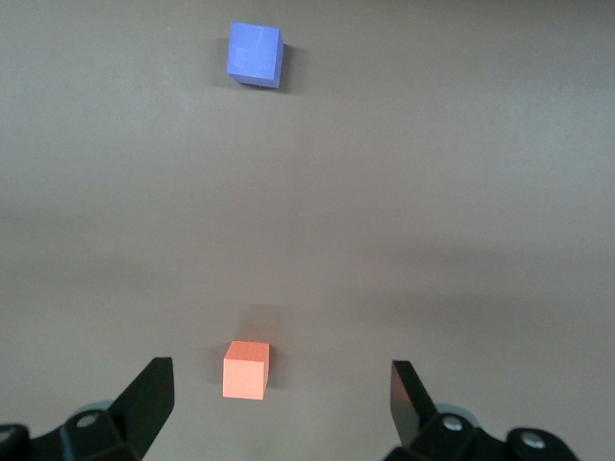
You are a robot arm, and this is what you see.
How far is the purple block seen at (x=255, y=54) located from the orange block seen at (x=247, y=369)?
430 mm
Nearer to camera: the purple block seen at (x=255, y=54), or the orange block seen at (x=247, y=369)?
The purple block
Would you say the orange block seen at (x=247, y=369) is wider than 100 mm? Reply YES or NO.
NO
